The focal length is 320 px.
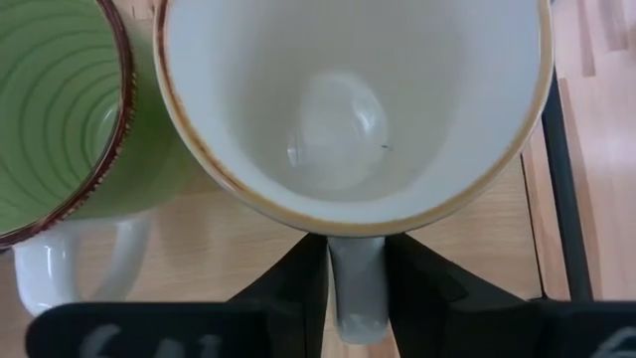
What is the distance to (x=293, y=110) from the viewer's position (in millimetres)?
117

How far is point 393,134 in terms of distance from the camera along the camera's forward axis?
4.59 inches

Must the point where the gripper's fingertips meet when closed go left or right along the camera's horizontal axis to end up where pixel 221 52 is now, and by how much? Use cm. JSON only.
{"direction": "left", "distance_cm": 3.9}

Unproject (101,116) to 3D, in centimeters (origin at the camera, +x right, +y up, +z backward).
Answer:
(-11.1, 3.3, -16.2)

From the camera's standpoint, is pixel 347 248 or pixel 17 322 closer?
pixel 347 248

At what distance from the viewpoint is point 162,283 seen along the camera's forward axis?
18.2 cm

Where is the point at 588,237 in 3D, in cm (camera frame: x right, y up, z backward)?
(29.5, -6.1, -35.1)

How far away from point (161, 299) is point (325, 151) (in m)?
0.14

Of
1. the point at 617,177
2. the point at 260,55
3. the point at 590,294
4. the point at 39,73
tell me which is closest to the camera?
the point at 260,55

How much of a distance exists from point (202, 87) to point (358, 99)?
0.189ft

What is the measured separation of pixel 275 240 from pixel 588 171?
1.208 ft

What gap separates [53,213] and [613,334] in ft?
0.35

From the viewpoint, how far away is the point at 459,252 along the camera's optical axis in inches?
7.64

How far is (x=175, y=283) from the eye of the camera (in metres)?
0.18

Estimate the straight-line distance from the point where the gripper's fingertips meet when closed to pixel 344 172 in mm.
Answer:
23

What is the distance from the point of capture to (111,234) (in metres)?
0.18

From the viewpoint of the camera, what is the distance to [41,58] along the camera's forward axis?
0.12m

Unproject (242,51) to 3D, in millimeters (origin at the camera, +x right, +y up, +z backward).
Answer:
(-24, 41, -100)

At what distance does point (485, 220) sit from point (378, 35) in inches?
5.47

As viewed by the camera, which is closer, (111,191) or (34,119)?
(111,191)

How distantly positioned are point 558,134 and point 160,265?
0.777 feet

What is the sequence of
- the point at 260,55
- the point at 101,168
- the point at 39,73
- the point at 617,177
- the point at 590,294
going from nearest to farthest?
the point at 101,168, the point at 260,55, the point at 39,73, the point at 590,294, the point at 617,177

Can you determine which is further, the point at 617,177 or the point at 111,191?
the point at 617,177

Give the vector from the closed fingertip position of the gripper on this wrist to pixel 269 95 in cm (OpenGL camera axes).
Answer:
(-2.8, 4.9, -0.1)

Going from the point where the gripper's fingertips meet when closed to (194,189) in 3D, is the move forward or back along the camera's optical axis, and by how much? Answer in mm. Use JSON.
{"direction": "forward", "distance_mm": 77}

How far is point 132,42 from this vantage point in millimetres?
81

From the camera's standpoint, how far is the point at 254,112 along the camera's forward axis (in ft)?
0.34
